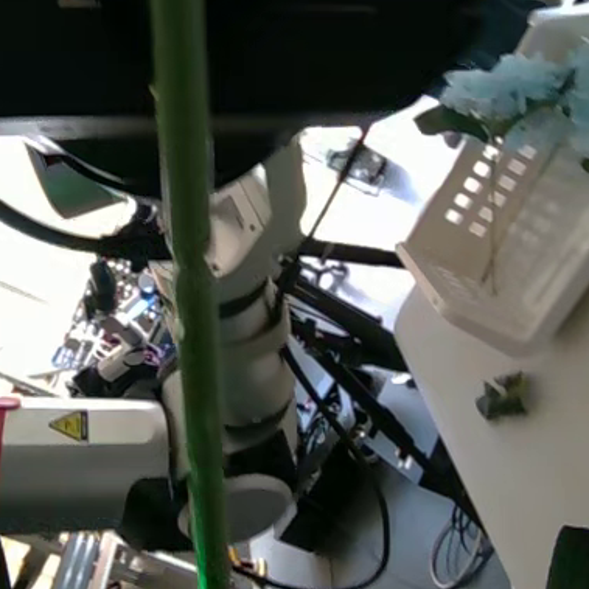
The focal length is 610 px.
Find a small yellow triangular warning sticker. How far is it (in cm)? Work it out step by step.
Pixel: (76, 425)
Edges: (50, 426), (87, 426)
Size in pixels = 87 − 50 = 37 px
Actual size ≈ 2.4 cm
Distance = focal length × actual size / size in pixels = 610 × 2.4 / 37 = 39.6 cm
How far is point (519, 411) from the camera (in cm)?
65.2
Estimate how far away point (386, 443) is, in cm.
211.7
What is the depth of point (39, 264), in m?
4.376
